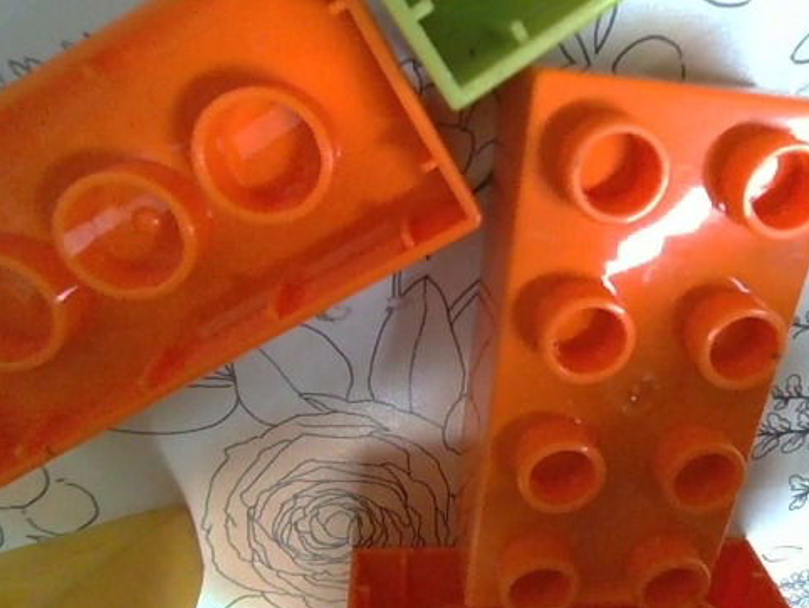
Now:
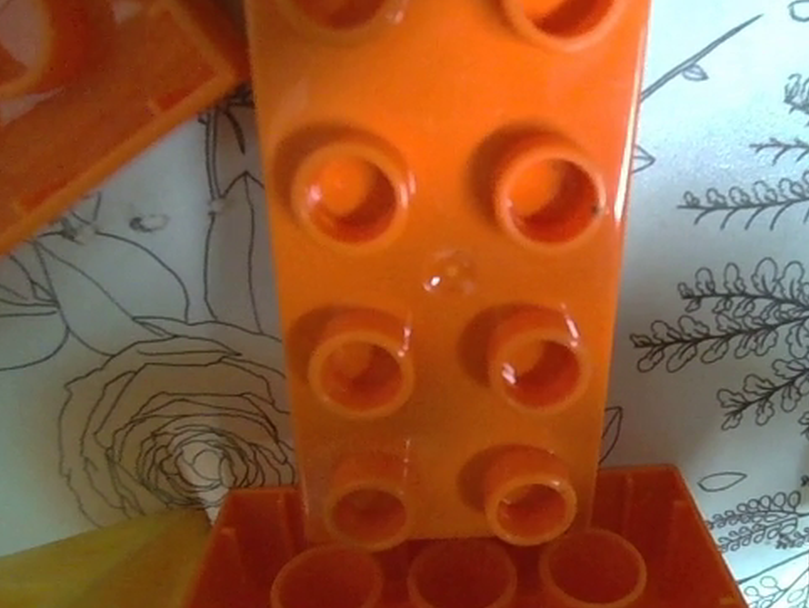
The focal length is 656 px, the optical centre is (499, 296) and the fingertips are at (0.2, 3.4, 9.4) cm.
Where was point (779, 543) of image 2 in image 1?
out of view
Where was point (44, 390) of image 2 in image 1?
[204, 453]
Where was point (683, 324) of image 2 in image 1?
[771, 420]
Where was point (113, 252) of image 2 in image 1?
[295, 337]
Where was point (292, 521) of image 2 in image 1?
[412, 579]
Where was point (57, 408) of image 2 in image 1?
[213, 469]
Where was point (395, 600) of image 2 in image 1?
out of view
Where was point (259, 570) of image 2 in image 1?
out of view
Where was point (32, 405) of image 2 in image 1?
[190, 465]
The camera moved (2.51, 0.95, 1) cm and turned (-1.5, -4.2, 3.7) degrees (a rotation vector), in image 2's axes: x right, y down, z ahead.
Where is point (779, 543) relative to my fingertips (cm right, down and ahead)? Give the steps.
Match in image 1: out of view, so can't triangulate
Depth by eye ≈ 10.3 cm
Right of the camera = (x − centre x) × depth ÷ focal length = (779 − 499) × 10.3 ÷ 656 = 4.4 cm
Down from the camera = (y − centre y) × depth ÷ focal length = (543 − 296) × 10.3 ÷ 656 = 3.9 cm
Offset = (right, down, depth) − fingertips = (4.4, 3.9, 10.3) − (0.2, 3.4, 9.4) = (4.2, 0.5, 0.9) cm
Between the fingers? maybe
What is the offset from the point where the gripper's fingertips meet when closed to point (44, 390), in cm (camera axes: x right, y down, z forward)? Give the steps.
Match in image 1: (204, 453)
Lens distortion: small
With the camera's turn undone = (204, 453) rotated by (1.5, 4.2, -3.7) degrees = (271, 447)
Parallax in x = 271 − 44 = 227 px
Pixels from centre = 271 − 499 = -228 px
Depth = (focal length × move right − pixels from centre × move ahead) ÷ parallax = (656 × 2.51 − (-228) × 1) ÷ 227 = (1646.56 − (-228)) ÷ 227 = 1874.56 ÷ 227 = 8.3 cm
Right of the camera = (x − centre x) × depth ÷ focal length = (44 − 499) × 8.3 ÷ 656 = -5.8 cm
Down from the camera = (y − centre y) × depth ÷ focal length = (390 − 296) × 8.3 ÷ 656 = 1.2 cm
Offset = (right, down, depth) − fingertips = (-5.8, 1.2, 8.3) − (0.2, 3.4, 9.4) = (-6.0, -2.2, -1.1) cm
Between the fingers? no
